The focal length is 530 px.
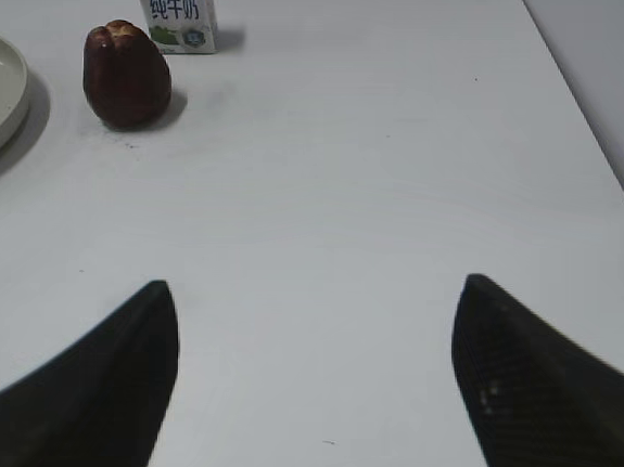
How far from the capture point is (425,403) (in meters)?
0.304

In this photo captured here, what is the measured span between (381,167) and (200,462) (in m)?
0.244

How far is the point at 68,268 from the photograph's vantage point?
367mm

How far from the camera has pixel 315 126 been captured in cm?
45.0

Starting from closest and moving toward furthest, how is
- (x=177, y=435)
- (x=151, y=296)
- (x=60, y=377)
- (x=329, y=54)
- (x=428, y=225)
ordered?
(x=60, y=377) < (x=151, y=296) < (x=177, y=435) < (x=428, y=225) < (x=329, y=54)

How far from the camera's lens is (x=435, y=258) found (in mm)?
363

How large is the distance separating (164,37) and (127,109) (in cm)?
11.3

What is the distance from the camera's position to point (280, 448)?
29.1 cm

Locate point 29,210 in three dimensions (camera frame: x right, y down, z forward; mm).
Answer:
(-208, -17, 400)

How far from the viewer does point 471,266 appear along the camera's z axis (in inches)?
14.14

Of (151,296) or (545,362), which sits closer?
(545,362)

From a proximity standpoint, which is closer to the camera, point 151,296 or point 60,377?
point 60,377

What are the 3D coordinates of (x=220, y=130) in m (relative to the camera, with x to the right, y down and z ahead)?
(-0.077, -0.087, 0.450)

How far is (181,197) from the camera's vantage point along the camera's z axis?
402 mm

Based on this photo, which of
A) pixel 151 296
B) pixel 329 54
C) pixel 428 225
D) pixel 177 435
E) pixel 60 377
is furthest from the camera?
pixel 329 54

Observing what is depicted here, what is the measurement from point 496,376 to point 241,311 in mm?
255

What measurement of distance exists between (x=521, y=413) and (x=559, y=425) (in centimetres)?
1.4

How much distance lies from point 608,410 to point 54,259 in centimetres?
37.0

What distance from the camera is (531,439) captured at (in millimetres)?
86

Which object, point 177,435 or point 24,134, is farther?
point 24,134

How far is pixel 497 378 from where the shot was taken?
0.099m

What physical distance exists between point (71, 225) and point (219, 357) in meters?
0.157

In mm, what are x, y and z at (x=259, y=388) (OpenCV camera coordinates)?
(-30, 89, 310)
